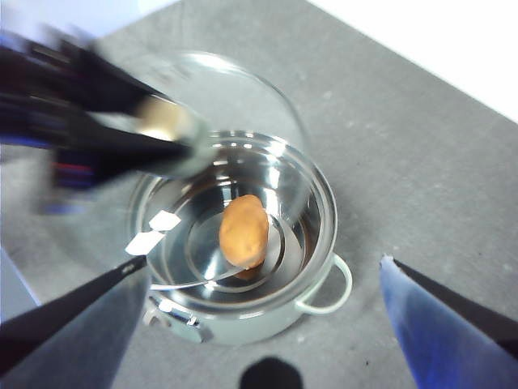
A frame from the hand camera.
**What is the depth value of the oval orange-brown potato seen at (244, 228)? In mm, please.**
431mm

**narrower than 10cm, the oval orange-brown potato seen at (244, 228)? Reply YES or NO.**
YES

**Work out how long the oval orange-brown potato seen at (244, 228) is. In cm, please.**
8.9cm

